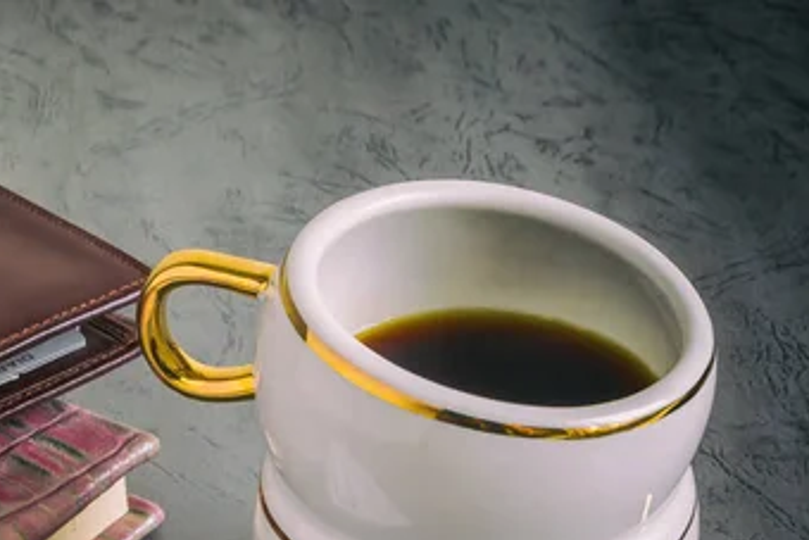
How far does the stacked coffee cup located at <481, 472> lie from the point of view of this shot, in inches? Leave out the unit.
19.4
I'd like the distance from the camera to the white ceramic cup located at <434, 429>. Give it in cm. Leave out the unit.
49.2
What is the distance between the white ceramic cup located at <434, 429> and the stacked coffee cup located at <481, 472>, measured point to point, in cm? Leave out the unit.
1.1
